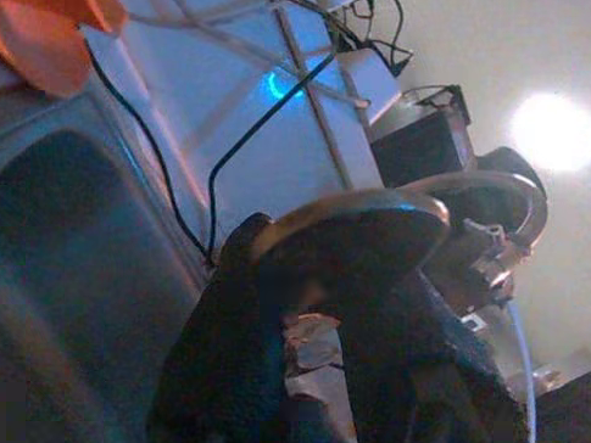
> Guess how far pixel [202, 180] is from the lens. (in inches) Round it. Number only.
21
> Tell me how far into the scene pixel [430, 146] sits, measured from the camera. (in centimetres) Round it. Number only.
68
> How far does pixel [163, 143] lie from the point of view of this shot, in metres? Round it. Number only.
0.51
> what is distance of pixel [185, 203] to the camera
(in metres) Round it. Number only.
0.52
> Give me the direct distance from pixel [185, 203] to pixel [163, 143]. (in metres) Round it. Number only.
0.07
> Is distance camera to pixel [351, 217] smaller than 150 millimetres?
Yes.
